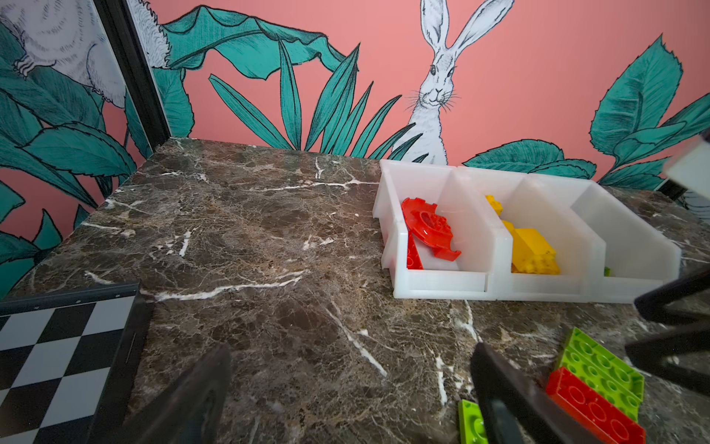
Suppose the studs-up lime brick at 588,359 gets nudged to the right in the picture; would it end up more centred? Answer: no
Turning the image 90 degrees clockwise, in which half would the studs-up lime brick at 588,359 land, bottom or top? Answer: bottom
